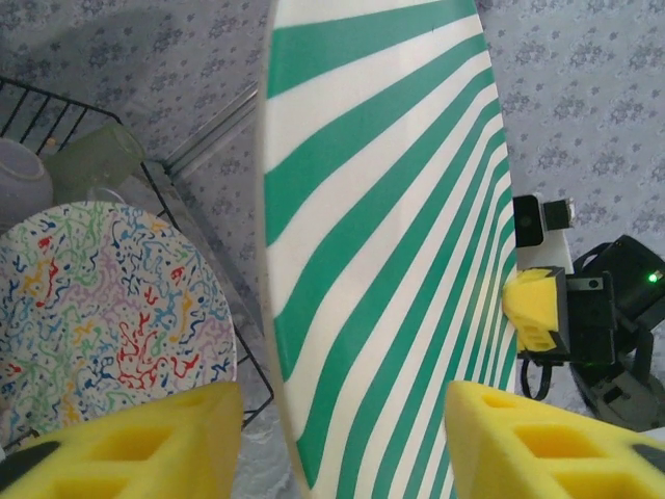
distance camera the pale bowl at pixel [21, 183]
40.7 centimeters
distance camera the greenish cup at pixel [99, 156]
49.6 centimeters
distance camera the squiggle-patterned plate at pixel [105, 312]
32.7 centimeters
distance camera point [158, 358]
31.8 centimeters
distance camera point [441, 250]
15.0 centimeters
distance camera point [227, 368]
30.4 centimeters
